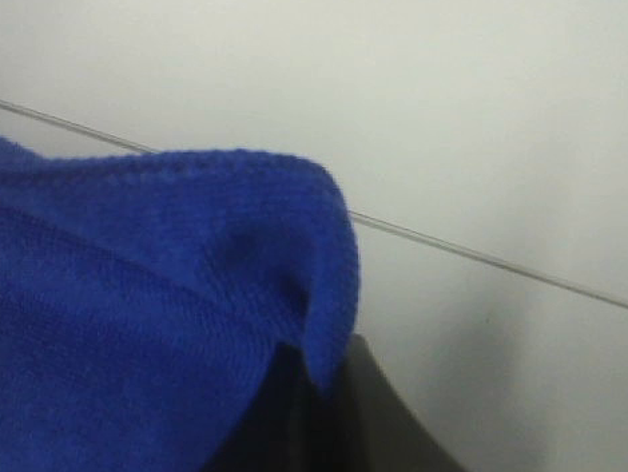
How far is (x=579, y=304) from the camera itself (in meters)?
0.247

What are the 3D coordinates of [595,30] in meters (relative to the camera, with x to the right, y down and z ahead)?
(0.122, -0.089, 0.290)

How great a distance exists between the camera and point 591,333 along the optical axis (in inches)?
9.54

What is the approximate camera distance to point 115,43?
0.325 metres

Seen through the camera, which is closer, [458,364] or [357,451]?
[357,451]

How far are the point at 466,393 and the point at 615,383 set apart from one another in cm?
5.0

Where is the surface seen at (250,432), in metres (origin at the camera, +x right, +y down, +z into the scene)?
(-0.008, 0.025, 0.087)

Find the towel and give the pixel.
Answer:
(84, 318)

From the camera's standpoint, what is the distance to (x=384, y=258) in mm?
264

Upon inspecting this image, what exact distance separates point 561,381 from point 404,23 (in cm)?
17.0

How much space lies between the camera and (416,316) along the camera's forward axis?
25.3cm

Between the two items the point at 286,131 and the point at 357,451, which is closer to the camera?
the point at 357,451

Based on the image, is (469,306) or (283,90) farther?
(283,90)

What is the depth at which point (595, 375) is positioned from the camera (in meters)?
0.236

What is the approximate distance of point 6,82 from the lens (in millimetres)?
324

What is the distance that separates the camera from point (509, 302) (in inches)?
9.86

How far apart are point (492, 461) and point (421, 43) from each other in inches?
7.01

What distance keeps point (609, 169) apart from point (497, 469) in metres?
0.124
